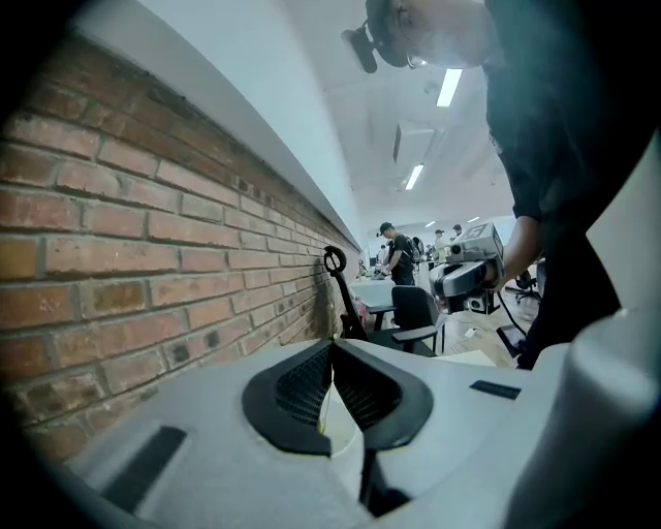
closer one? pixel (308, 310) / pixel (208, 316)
pixel (208, 316)

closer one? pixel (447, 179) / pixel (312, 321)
pixel (312, 321)

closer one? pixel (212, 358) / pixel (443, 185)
pixel (212, 358)

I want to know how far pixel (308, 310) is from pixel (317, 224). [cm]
62 cm

